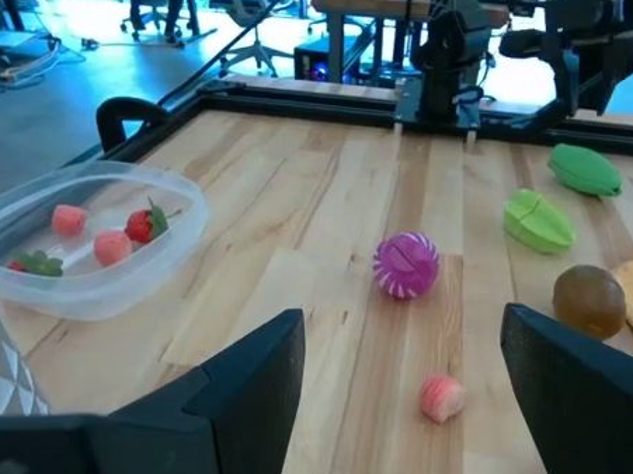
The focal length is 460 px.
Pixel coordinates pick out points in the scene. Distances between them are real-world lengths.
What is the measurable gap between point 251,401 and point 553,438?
0.180ft

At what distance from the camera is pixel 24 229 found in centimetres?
42.9

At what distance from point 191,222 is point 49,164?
2.558 m

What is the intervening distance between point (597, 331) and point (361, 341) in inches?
6.89

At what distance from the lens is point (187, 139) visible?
25.66 inches

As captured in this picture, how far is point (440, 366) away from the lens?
32.0cm

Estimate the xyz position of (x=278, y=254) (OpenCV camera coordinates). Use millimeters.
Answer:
(-34, 17, 432)

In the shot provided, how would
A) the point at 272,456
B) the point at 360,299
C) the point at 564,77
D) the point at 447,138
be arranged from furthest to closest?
the point at 447,138, the point at 564,77, the point at 360,299, the point at 272,456

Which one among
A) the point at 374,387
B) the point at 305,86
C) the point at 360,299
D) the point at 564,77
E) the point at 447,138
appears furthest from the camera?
the point at 305,86

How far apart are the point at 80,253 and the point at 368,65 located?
10.252 ft

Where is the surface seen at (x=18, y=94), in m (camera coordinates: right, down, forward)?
(-2.113, -1.015, 3.461)

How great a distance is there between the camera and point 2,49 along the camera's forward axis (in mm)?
3854

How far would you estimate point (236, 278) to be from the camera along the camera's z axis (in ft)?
1.332

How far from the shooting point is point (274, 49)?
357.3 centimetres

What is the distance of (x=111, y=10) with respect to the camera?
4884 mm

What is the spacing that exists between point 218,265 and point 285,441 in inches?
13.41

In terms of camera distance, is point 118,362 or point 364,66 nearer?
point 118,362

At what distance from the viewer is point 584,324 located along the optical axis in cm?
31.7

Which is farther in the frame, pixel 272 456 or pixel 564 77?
pixel 564 77

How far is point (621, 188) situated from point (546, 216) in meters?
0.201

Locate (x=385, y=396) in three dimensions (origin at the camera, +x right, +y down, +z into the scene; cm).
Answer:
(4.7, 10.8, 30.1)

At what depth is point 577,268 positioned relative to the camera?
34.5cm

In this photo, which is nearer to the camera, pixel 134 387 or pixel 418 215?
pixel 134 387
